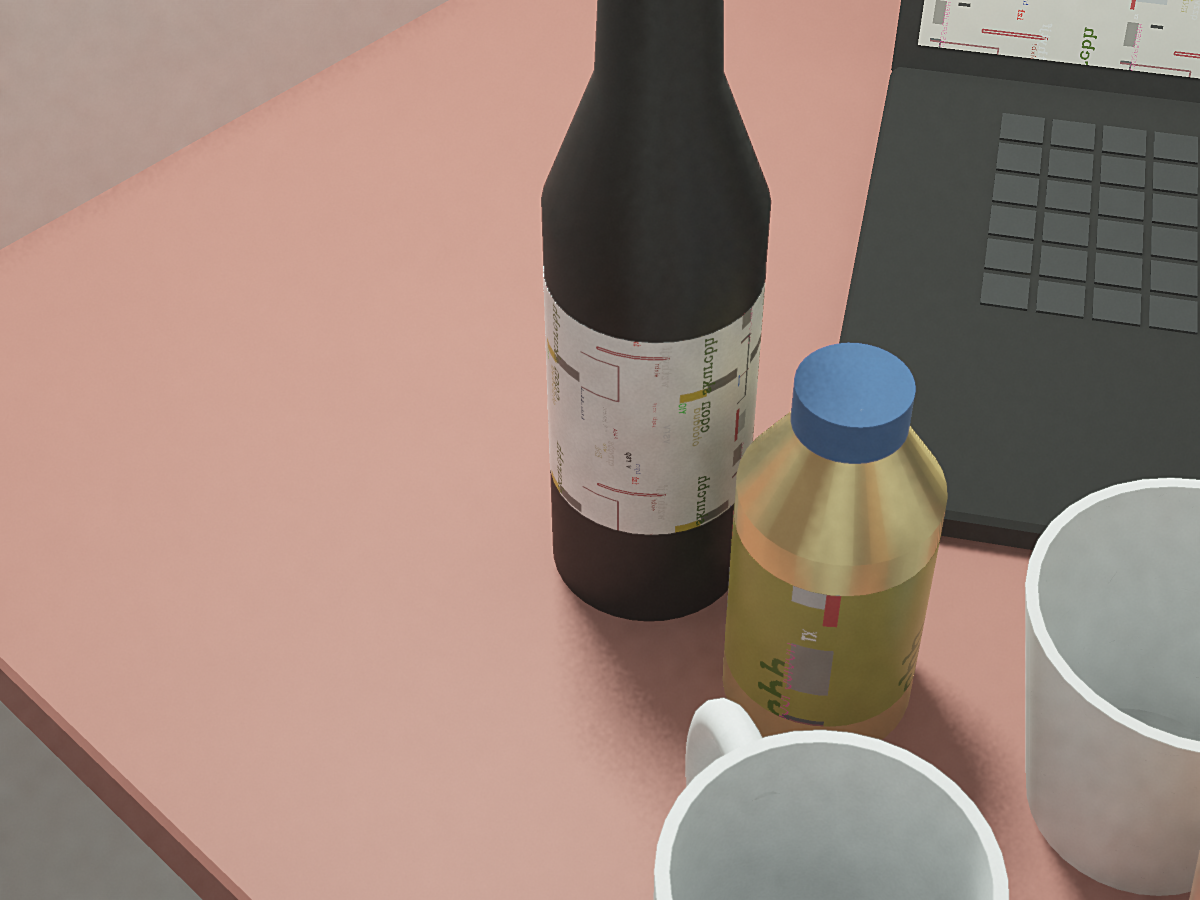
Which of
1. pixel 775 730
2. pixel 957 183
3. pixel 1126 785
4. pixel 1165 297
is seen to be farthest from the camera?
pixel 957 183

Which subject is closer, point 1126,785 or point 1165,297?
point 1126,785

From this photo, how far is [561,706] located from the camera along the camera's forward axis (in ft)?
1.808

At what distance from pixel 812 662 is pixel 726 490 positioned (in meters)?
0.061

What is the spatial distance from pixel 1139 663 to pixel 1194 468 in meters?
0.092

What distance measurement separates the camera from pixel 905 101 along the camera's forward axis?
2.407 ft

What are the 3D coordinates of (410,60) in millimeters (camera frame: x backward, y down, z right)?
(-775, -159, -77)

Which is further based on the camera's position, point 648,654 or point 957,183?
point 957,183

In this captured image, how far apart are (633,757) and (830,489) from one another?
4.42 inches

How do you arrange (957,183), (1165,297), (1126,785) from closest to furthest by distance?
1. (1126,785)
2. (1165,297)
3. (957,183)

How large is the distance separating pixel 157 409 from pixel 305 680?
0.129 meters

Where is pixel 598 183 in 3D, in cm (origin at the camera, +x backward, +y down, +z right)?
(-46.7, -6.6, 0.0)

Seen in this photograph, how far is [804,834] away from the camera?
1.434 feet

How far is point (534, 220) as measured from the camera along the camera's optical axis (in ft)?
2.309

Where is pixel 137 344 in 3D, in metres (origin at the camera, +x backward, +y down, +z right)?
(-0.658, -0.037, -0.161)

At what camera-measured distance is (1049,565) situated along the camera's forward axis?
0.488 meters

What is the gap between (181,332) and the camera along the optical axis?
2.173ft

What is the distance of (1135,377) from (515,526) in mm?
211

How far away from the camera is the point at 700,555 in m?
0.556

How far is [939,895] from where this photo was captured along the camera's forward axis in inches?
16.71

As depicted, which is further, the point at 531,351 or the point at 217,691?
the point at 531,351

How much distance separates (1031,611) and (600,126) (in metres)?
0.159

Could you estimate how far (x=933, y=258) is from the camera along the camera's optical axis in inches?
26.36
